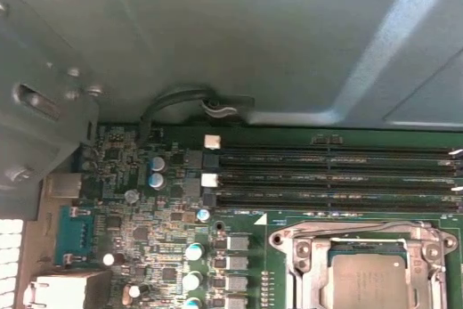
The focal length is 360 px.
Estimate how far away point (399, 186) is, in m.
0.195
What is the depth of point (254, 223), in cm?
19.5
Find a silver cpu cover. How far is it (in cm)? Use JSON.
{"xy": [373, 297], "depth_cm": 18.1}
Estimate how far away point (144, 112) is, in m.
0.170
